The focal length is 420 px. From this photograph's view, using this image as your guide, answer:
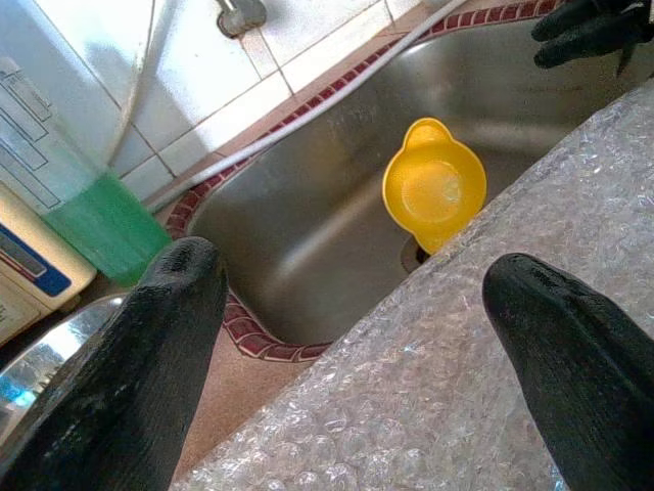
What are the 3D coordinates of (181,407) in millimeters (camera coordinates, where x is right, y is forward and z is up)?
(-26, 73, -29)

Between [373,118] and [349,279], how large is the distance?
21.1 cm

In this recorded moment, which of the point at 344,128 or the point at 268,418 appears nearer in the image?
the point at 268,418

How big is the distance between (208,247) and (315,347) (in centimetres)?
12.1

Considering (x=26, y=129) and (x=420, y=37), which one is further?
(x=420, y=37)

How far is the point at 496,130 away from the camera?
0.518m

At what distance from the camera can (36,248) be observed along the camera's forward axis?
298 millimetres

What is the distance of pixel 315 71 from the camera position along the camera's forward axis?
0.563 m

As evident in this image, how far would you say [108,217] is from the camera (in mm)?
311

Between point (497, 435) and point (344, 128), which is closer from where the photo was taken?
point (497, 435)

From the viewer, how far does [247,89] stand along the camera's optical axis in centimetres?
52.2

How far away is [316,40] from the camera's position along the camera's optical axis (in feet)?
1.811

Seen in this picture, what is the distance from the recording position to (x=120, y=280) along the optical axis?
0.334m

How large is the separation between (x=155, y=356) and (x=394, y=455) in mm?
90

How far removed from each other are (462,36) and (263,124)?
0.860 ft

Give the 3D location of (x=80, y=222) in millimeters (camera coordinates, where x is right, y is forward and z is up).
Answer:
(-185, 302, 17)

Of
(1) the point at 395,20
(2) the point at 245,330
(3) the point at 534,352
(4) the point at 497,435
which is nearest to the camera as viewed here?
(3) the point at 534,352

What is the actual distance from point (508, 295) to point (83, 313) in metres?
0.272

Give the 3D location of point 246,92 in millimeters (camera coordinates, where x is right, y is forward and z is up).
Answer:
(-107, 522, 195)

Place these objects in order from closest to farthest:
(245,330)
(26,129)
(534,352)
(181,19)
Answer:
(534,352) < (245,330) < (26,129) < (181,19)

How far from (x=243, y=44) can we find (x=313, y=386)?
0.470 meters

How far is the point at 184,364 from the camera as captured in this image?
0.073 metres

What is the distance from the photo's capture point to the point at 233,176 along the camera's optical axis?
454 mm
